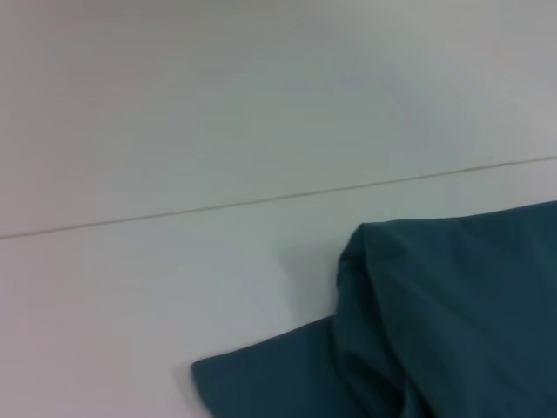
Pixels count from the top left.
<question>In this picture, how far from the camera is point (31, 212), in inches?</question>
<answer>Close to 12.9 in.</answer>
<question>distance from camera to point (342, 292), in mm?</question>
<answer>Close to 287 mm.</answer>
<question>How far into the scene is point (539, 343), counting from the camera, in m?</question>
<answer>Close to 0.277 m.</answer>
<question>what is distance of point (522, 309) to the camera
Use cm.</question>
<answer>Approximately 29.6 cm.</answer>
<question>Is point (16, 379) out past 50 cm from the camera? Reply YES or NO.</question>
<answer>NO</answer>
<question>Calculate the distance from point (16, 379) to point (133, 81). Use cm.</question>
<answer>29.9 cm or so.</answer>
